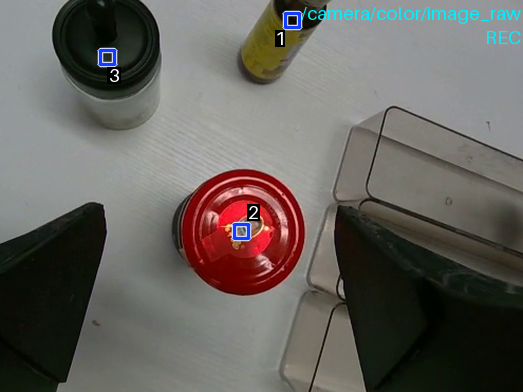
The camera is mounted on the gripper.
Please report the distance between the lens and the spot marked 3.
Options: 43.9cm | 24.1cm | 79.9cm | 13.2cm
24.1cm
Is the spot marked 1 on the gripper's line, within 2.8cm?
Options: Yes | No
No
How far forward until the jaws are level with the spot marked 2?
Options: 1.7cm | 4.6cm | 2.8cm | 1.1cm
2.8cm
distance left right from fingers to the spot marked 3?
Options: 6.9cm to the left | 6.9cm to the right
6.9cm to the left
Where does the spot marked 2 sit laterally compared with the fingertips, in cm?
0.9cm to the right
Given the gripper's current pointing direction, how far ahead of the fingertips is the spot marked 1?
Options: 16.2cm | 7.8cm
16.2cm
